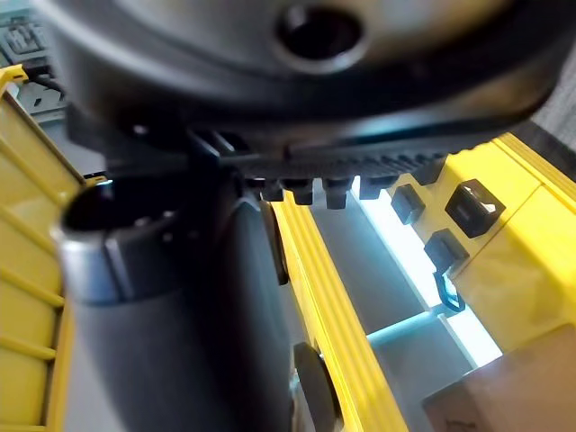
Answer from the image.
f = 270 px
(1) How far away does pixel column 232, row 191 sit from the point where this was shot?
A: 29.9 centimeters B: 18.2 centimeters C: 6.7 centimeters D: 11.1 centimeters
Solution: C
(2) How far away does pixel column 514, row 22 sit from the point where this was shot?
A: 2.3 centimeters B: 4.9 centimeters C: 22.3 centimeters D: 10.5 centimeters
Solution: B
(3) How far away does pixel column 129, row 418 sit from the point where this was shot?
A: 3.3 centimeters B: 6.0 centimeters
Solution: B
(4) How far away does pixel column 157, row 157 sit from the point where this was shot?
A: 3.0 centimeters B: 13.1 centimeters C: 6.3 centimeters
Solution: C
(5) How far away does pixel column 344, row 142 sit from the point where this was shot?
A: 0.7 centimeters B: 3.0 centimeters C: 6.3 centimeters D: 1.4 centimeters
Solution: C
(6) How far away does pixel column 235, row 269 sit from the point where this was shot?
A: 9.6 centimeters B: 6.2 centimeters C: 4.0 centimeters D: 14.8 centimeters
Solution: B
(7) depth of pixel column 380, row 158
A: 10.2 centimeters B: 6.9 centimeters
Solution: B
